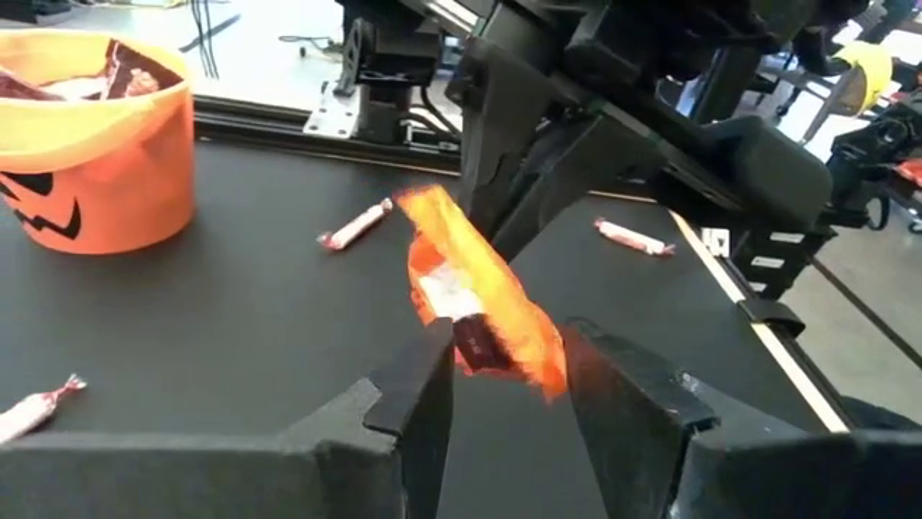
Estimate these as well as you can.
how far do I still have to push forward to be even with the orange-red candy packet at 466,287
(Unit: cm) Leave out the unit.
0.9

